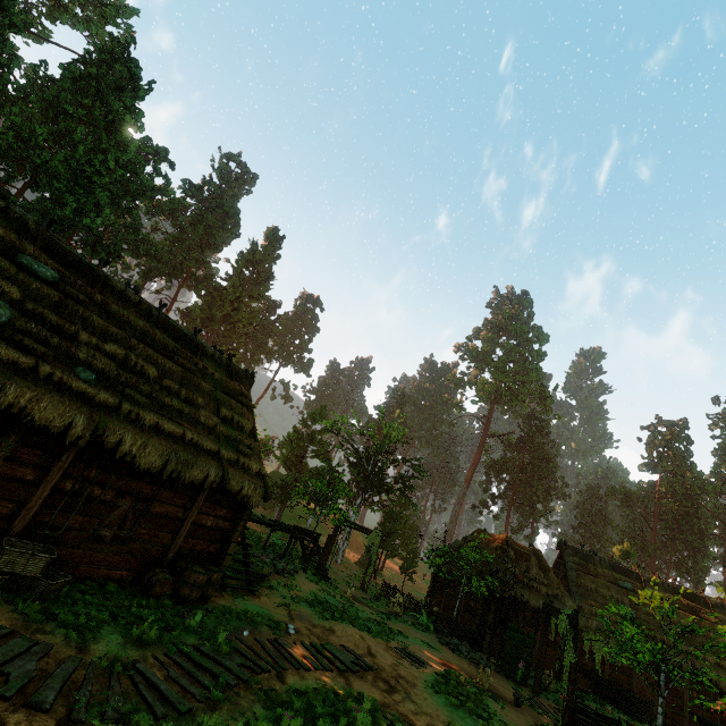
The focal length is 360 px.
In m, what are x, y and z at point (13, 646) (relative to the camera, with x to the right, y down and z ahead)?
(-5.55, 4.49, 5.76)

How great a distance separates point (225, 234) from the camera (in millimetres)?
54906

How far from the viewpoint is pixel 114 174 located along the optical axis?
33438mm

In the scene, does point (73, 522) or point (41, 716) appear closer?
point (41, 716)

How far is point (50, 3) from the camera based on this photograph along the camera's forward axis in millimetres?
43562

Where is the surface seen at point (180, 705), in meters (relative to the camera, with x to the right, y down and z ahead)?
(-3.02, 5.68, 6.02)

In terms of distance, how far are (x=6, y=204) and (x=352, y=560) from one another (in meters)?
38.7

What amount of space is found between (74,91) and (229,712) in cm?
4154

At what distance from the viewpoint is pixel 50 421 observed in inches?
314

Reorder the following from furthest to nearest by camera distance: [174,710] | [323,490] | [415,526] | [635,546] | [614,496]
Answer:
[614,496]
[635,546]
[415,526]
[323,490]
[174,710]

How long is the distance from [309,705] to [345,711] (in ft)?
3.19

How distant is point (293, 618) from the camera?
12.6 m

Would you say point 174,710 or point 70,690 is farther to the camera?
point 174,710

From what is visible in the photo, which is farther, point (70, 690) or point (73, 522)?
point (73, 522)

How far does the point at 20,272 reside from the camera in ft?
29.8

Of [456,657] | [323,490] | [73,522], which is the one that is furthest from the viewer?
[323,490]

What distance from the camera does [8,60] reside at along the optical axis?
25719mm

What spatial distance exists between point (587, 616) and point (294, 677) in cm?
2261

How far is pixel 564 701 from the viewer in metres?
13.1

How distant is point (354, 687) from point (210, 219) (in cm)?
5294

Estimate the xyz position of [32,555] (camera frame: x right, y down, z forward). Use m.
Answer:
(-6.70, 3.90, 7.36)

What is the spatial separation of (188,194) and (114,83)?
95.8 feet

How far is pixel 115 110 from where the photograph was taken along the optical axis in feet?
95.0
